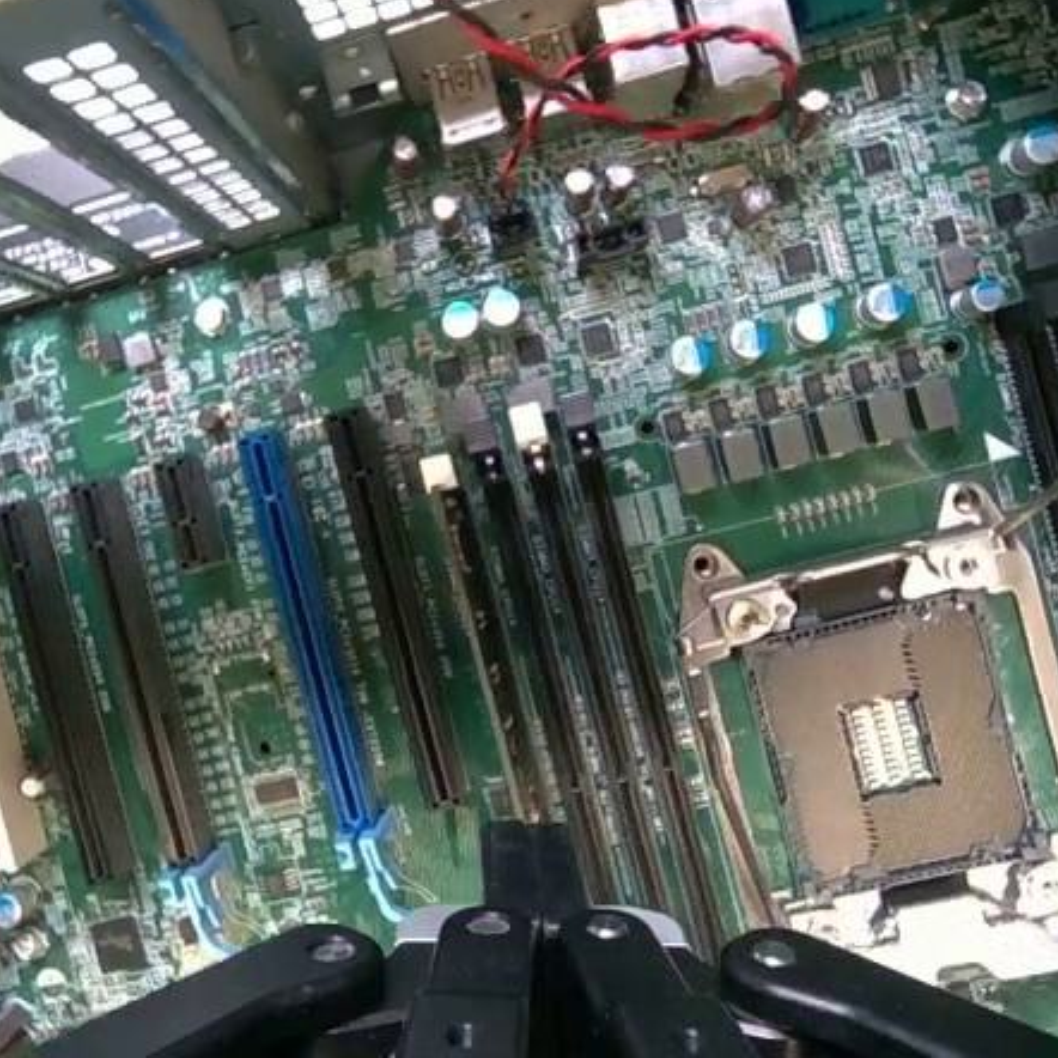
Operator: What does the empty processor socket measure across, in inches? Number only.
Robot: 1.9
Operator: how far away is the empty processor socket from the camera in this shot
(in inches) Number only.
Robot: 8.0
